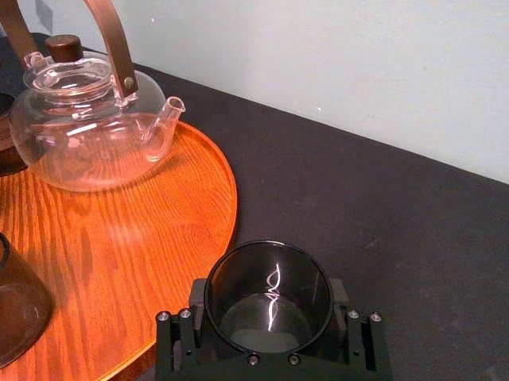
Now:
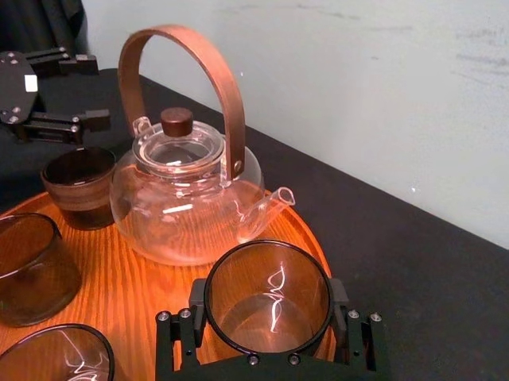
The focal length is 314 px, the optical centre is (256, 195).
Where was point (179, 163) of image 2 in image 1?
[74, 86]
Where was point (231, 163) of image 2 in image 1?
[120, 79]
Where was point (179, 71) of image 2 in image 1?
[90, 27]
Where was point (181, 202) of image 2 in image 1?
[83, 123]
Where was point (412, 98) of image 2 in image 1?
[301, 19]
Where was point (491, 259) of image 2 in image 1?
[379, 156]
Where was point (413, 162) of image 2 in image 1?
[312, 82]
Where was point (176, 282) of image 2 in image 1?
[93, 206]
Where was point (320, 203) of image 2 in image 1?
[233, 130]
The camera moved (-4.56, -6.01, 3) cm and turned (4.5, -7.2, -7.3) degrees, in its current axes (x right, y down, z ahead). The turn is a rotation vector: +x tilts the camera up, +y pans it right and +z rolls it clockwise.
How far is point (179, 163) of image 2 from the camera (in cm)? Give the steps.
Same point in image 1: (74, 86)
Lens distortion: small
Without the rotation = (74, 86) rotated by (-4.5, 7.2, 7.3) degrees = (139, 100)
Parallax in y = 100 - 163 = -63 px
Pixels from centre = 100 - 195 = -95 px
Depth = (focal length · move down - pixels from centre · move ahead) / parallax = (314 · (-6.01) - (-95) · 3) / (-63) = (-1887.14 - (-285)) / (-63) = -1602.14 / (-63) = 25.4 cm
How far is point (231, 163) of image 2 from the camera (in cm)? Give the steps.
Same point in image 1: (120, 79)
Lens distortion: small
Without the rotation = (120, 79) rotated by (-4.5, 7.2, 7.3) degrees = (180, 98)
Parallax in y = 98 - 163 = -65 px
Pixels from centre = 98 - 195 = -97 px
Depth = (focal length · move down - pixels from centre · move ahead) / parallax = (314 · (-6.01) - (-97) · 3) / (-65) = (-1887.14 - (-291)) / (-65) = -1596.14 / (-65) = 24.6 cm
